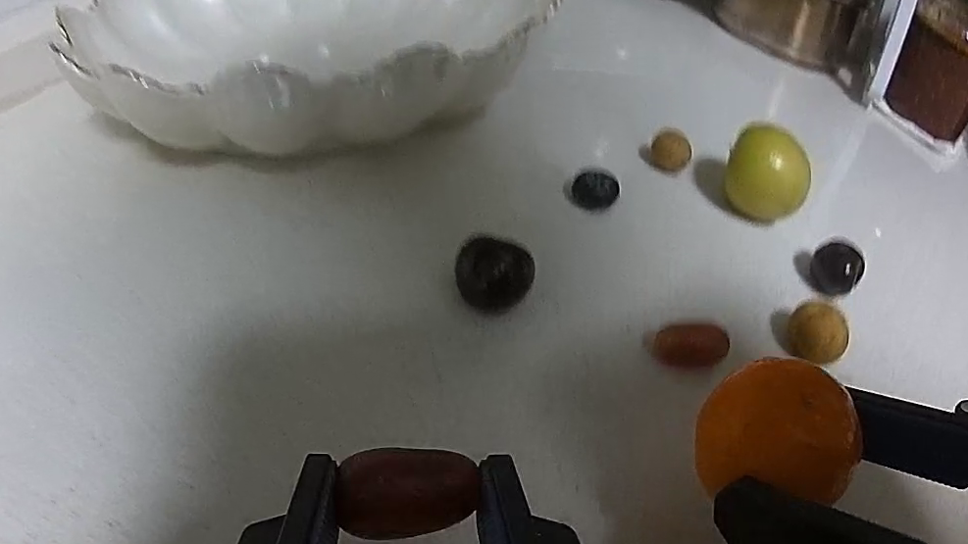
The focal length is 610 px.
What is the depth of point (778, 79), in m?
0.402
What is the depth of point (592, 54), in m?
0.389
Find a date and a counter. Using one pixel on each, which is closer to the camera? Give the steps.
Date: pixel (407, 494), depth: about 11.3 cm
Counter: pixel (23, 438), depth: about 17.9 cm
Comparison: 11.3 < 17.9
Closer to the camera: date
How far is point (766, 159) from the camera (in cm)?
23.9
